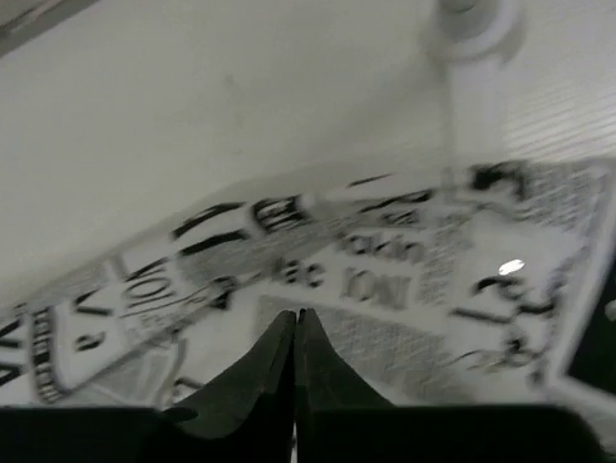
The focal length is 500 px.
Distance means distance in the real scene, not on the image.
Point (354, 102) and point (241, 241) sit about 11.8 centimeters from each other.
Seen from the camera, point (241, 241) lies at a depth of 33.8 centimeters.
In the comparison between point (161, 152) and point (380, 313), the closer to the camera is point (380, 313).
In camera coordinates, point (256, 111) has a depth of 35.5 centimeters.
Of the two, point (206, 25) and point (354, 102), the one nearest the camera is point (354, 102).
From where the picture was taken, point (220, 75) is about 37.1 centimeters away.
